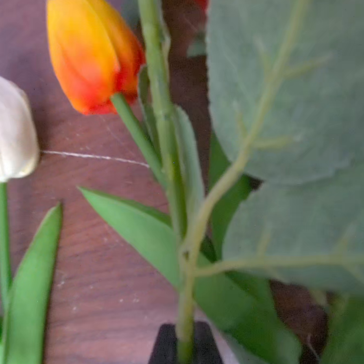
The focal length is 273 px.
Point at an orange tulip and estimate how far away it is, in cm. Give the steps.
Pixel: (91, 49)
Endpoints: (53, 70), (130, 29)
Size in pixels = √((130 - 53)² + (70 - 29)²) = 87 px
True size ≈ 3.4 cm
Distance = focal length · true size / size in pixels = 273 · 3.4 / 87 = 10.7 cm
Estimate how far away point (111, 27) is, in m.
0.103
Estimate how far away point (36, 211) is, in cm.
15.7
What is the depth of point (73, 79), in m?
0.105
